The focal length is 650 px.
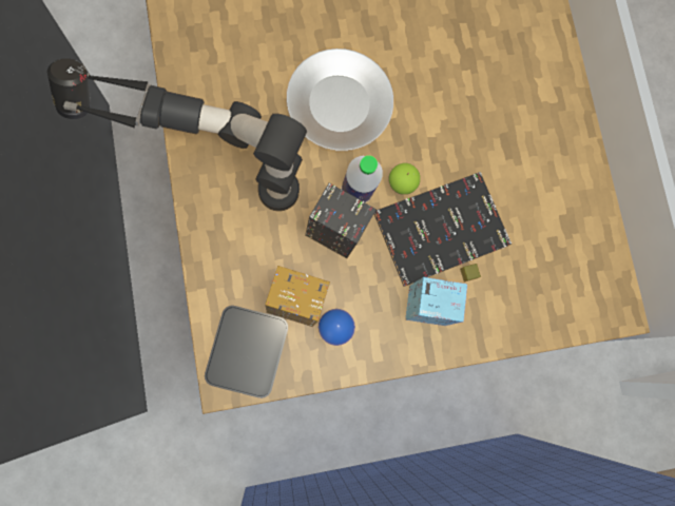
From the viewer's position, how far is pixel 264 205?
4.009 ft

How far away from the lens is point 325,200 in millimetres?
1077

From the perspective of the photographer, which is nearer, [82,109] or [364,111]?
[82,109]

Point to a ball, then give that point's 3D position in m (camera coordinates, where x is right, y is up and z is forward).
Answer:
[336,327], at (-0.001, -0.130, 1.136)

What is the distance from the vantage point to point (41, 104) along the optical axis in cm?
142.4

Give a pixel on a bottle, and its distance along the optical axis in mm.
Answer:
(362, 177), 1111 mm

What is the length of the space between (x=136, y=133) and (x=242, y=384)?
4.259 feet

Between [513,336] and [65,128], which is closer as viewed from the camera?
[513,336]

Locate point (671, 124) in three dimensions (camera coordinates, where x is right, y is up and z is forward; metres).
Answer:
(1.218, 0.468, 2.369)

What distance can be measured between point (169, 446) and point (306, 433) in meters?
0.428

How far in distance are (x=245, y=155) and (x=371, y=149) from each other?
24.6 cm

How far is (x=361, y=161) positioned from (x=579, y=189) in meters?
0.489

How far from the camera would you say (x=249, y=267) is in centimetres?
120.7

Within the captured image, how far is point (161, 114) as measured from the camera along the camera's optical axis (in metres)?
1.133

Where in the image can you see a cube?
[470,272]

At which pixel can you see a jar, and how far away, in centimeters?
(69, 86), 108.9 centimeters

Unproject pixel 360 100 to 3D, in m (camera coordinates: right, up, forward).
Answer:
(0.045, 0.300, 1.279)

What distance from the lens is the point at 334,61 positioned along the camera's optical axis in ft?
4.191

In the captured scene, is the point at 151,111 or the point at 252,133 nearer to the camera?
the point at 252,133

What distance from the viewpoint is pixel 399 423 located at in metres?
2.097

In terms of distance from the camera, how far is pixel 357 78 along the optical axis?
1285 millimetres
